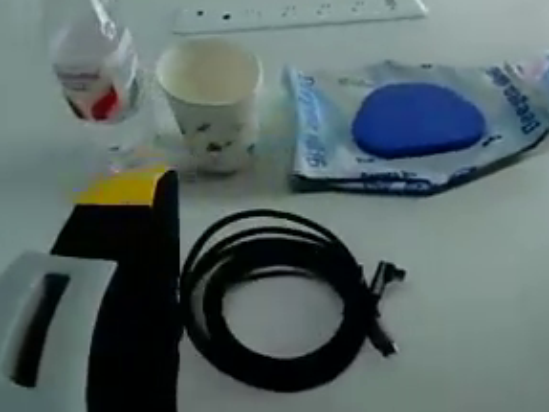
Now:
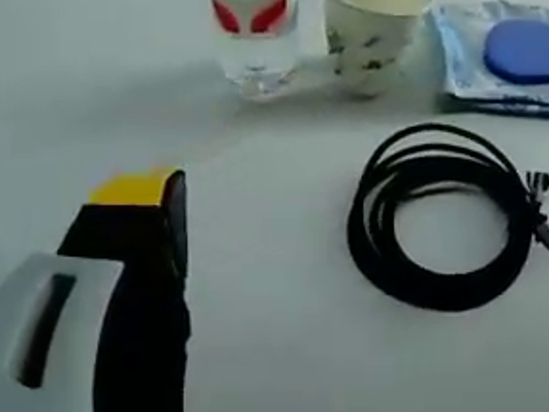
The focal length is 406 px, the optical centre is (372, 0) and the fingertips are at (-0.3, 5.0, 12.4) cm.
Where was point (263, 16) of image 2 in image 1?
[99, 105]
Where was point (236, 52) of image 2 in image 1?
[91, 134]
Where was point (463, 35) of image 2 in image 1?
[332, 105]
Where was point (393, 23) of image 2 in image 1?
[217, 112]
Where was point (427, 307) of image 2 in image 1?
[263, 387]
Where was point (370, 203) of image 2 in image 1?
[207, 283]
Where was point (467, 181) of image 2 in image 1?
[304, 265]
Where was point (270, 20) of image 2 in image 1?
[107, 108]
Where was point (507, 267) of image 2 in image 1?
[341, 353]
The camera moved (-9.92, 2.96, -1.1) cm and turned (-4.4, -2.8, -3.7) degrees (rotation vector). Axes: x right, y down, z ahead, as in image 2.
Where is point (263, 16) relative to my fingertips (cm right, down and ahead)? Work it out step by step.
Same point in image 1: (99, 105)
Lens distortion: too large to triangulate
Estimated depth ≈ 22.5 cm
Right of the camera ≈ -6.2 cm
Down from the camera ≈ 0.9 cm
Offset = (right, down, depth) - fingertips = (-6.2, 0.9, 22.5) - (-0.3, 5.0, 12.4) = (-5.9, -4.1, 10.1) cm
Between the fingers? no
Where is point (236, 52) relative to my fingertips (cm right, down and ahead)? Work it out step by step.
Same point in image 1: (91, 134)
Lens distortion: too large to triangulate
Estimated depth ≈ 24.1 cm
Right of the camera ≈ -8.5 cm
Down from the camera ≈ 3.2 cm
Offset = (right, down, depth) - fingertips = (-8.5, 3.2, 24.1) - (-0.3, 5.0, 12.4) = (-8.2, -1.8, 11.7) cm
Between the fingers? no
